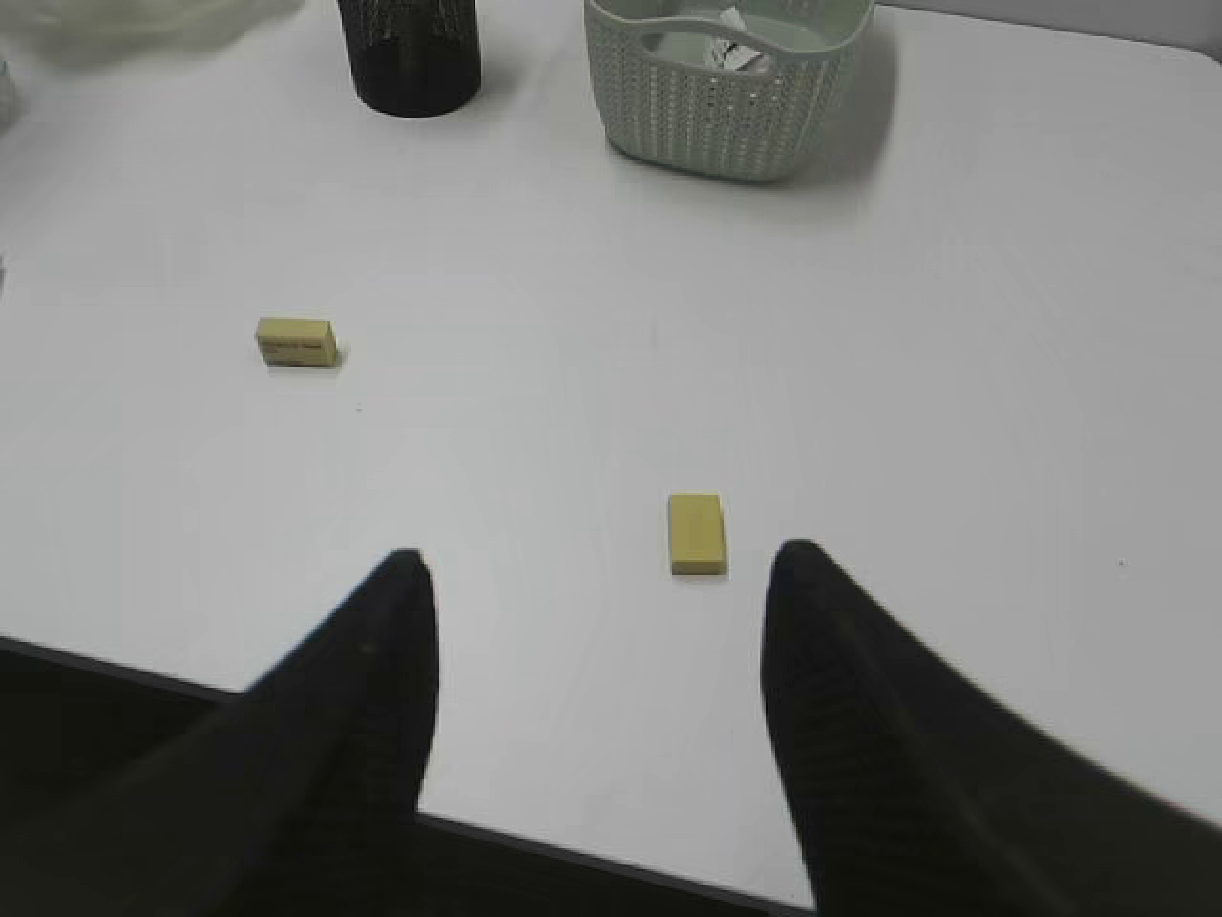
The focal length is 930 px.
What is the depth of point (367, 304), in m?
0.461
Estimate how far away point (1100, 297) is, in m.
0.476
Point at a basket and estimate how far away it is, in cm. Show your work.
Location: (749, 125)
Endpoints: (594, 90), (844, 90)
Size in the image = 844 − 594 = 250 px
Actual size ≈ 13.2 cm
Depth = focal length × actual size ÷ size in the image = 930 × 13.2 ÷ 250 = 49.1 cm
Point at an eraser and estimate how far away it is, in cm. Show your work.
Location: (697, 526)
Endpoints: (696, 494), (699, 573)
Size in the image = √((699 − 696)² + (573 − 494)²) = 79 px
Actual size ≈ 3.2 cm
Depth = focal length × actual size ÷ size in the image = 930 × 3.2 ÷ 79 = 37.7 cm
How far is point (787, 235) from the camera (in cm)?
50.0
